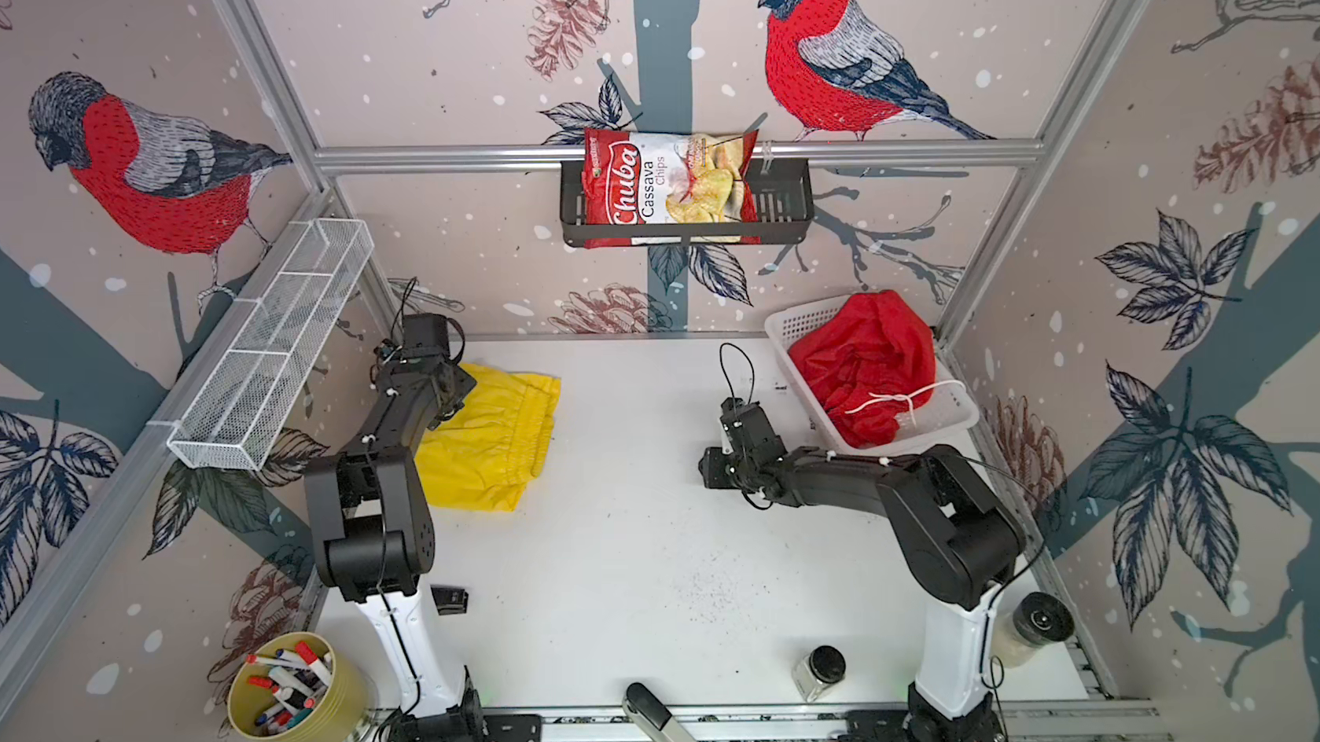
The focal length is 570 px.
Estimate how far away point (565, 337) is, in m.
1.29
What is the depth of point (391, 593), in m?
0.55
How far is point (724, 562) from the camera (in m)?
0.92
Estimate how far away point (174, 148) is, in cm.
71.0
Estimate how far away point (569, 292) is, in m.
1.22
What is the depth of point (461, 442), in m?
1.01
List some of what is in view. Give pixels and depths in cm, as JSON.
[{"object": "small black box", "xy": [453, 600], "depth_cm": 84.3}]
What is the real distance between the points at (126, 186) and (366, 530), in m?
0.49
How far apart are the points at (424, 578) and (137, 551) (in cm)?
36.5
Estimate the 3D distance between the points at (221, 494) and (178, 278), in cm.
28.7
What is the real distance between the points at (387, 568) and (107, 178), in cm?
53.2
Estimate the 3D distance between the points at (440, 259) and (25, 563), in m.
0.75
